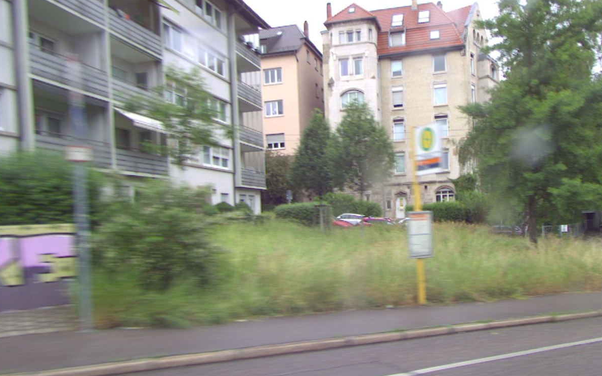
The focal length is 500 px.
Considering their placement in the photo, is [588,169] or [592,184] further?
[588,169]

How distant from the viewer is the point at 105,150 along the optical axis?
21602 mm

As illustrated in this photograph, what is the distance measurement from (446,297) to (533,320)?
1875 mm

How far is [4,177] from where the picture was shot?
8381mm

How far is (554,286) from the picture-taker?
11638 mm

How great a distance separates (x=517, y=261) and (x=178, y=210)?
8.09 metres

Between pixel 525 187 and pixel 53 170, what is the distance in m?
14.0

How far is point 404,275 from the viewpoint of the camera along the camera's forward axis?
9.76 meters

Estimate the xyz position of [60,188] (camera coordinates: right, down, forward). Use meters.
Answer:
(-3.85, 0.03, 8.46)

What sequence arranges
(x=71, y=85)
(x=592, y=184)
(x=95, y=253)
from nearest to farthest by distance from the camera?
1. (x=71, y=85)
2. (x=95, y=253)
3. (x=592, y=184)

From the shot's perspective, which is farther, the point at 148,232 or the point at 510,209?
the point at 510,209

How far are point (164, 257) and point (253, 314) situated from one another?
1874 mm

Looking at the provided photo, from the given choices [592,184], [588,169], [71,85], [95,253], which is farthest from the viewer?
[588,169]

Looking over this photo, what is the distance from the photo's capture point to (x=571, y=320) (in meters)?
8.50

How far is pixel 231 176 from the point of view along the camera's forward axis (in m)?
33.2

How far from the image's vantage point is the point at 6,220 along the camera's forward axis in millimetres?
8163

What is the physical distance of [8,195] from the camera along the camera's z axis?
27.1 ft

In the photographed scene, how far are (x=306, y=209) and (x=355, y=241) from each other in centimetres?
1387

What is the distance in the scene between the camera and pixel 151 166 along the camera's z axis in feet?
79.7

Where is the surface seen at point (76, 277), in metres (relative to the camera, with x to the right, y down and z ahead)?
(-3.35, 1.31, 7.73)

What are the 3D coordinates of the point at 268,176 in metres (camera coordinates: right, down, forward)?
(-2.94, -1.01, 47.60)

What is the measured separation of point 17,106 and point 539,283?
56.3 ft

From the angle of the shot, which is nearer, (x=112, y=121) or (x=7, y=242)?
(x=7, y=242)
